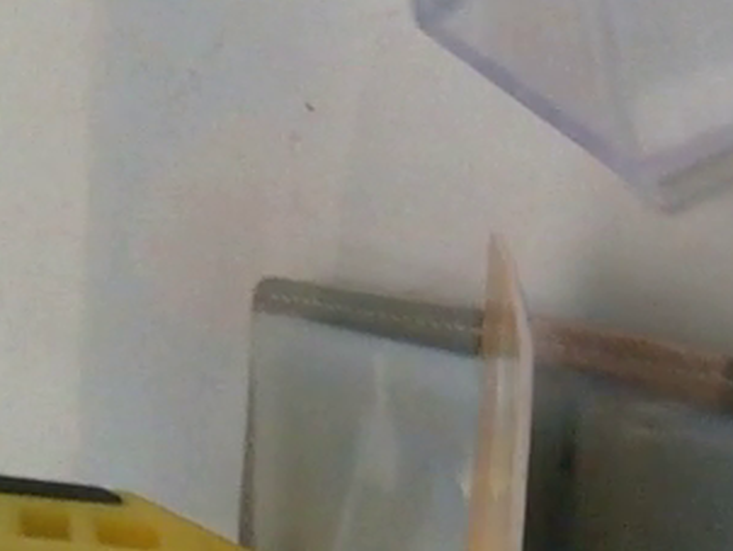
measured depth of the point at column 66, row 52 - 30.6 centimetres.
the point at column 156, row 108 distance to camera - 24.2 centimetres.
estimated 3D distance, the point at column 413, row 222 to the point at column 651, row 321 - 5.1 centimetres.
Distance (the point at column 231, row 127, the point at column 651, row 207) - 11.6 centimetres.
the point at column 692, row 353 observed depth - 10.3 centimetres.
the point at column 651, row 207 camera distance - 11.0 centimetres.
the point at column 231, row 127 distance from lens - 20.7 centimetres.
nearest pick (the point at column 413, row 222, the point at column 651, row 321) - The point at column 651, row 321.
